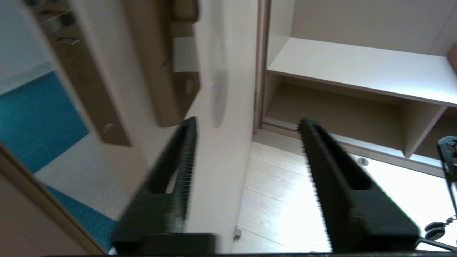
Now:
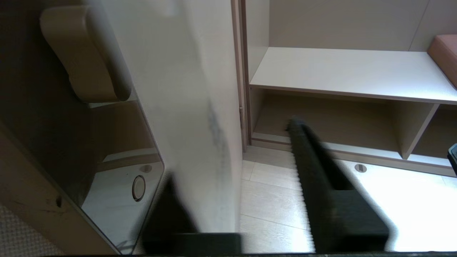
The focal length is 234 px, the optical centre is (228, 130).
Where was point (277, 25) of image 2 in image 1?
[300, 16]
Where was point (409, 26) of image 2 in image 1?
[431, 29]
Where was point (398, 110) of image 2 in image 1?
[408, 111]
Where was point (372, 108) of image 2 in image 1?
[384, 108]
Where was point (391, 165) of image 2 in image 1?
[393, 162]
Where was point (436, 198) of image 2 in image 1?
[431, 197]
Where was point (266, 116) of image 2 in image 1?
[279, 104]
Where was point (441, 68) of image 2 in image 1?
[456, 73]
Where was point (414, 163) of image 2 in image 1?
[415, 163]
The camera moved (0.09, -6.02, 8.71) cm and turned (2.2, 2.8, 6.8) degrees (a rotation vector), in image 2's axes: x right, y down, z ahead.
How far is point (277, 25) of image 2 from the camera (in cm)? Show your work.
Match in image 1: (300, 16)
Lens distortion: small
Corrected for the turn = (300, 16) rotated by (-2.2, -2.8, -6.8) degrees = (274, 21)
Parallax in y = 21 - 25 = -4 px, too small to triangulate
Estimated depth ≈ 132.8 cm
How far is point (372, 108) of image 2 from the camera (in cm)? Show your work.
Match in image 1: (384, 108)
Lens distortion: small
Corrected for the turn = (384, 108) rotated by (-2.2, -2.8, -6.8) degrees = (364, 101)
Parallax in x = 364 - 372 = -8 px, too small to triangulate
Estimated depth ≈ 144.2 cm
